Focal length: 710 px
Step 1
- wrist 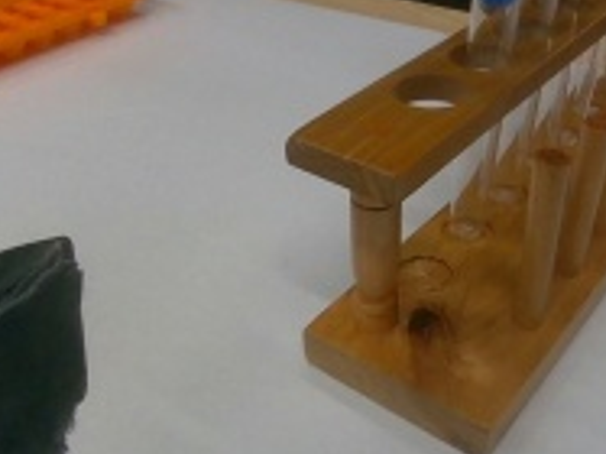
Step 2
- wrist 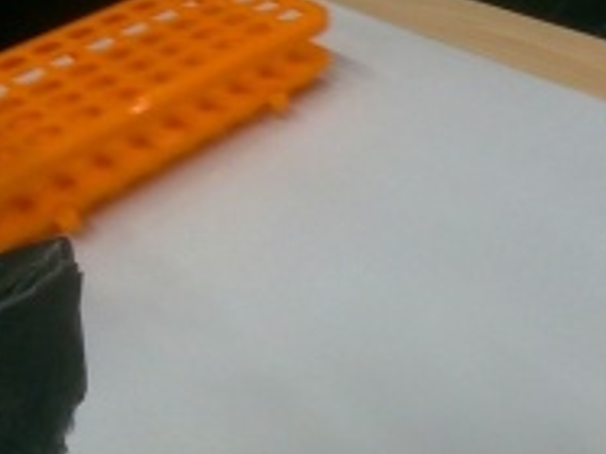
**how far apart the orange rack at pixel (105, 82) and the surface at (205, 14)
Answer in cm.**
Measured in 3D, the distance from the orange rack at pixel (105, 82) to the surface at (205, 14) is 8.3 cm.

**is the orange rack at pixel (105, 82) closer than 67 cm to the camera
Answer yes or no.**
yes

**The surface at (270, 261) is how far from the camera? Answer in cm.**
The surface at (270, 261) is at a depth of 32.8 cm.

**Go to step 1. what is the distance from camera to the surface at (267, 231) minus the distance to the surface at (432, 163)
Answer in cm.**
Along the viewing axis, the surface at (267, 231) lies beyond the surface at (432, 163) by 12.1 cm.

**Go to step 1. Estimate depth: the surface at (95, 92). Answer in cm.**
From where the picture was taken, the surface at (95, 92) is about 42.5 cm away.

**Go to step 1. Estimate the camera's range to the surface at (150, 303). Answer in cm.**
The distance from the camera to the surface at (150, 303) is 26.5 cm.

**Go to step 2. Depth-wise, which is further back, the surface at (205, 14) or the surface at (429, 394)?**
Of the surface at (205, 14) and the surface at (429, 394), the camera is farther from the surface at (205, 14).

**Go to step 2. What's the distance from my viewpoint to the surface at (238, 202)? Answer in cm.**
Along the camera's viewing axis, the surface at (238, 202) is 36.5 cm out.

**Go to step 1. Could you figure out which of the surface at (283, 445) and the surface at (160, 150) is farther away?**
Measured from the camera, the farther of the surface at (283, 445) and the surface at (160, 150) is the surface at (160, 150).

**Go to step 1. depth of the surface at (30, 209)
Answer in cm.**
The surface at (30, 209) is at a depth of 32.3 cm.

